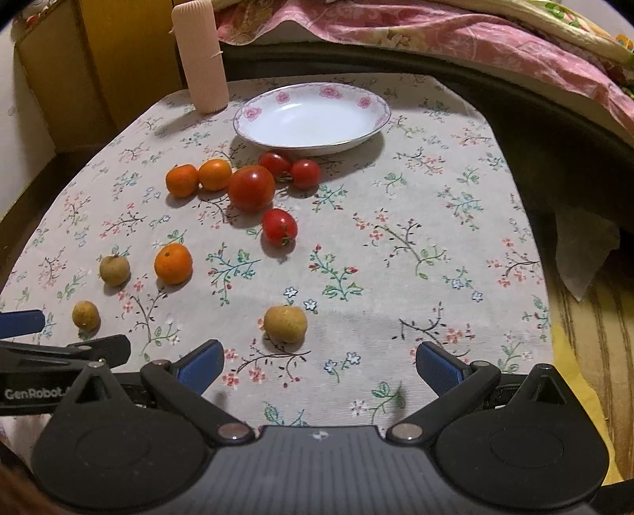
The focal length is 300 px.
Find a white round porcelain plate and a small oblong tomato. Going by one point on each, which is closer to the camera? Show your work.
White round porcelain plate: at (311, 119), depth ≈ 33.9 cm
Small oblong tomato: at (304, 172), depth ≈ 25.6 cm
Comparison: 25.6 < 33.9
Answer: small oblong tomato
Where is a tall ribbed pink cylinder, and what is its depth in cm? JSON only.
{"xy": [205, 63], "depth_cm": 31.2}
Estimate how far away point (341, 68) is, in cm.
36.3
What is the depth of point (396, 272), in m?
0.216
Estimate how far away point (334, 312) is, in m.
0.201
